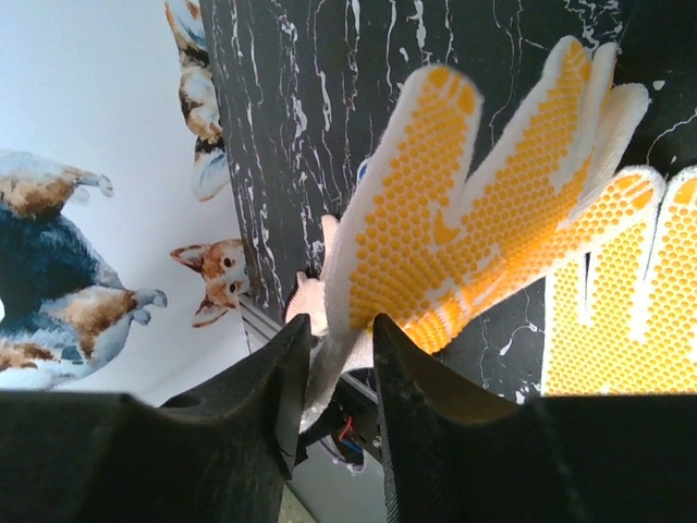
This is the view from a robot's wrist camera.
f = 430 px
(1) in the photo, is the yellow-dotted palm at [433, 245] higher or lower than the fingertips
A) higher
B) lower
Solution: A
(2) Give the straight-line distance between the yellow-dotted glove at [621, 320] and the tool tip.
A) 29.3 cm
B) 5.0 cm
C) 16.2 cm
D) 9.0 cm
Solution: C
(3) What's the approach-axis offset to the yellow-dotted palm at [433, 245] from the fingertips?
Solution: 1.8 cm
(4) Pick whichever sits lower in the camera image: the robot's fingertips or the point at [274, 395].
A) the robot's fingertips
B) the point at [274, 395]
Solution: B
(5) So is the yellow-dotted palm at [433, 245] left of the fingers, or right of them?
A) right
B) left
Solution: A
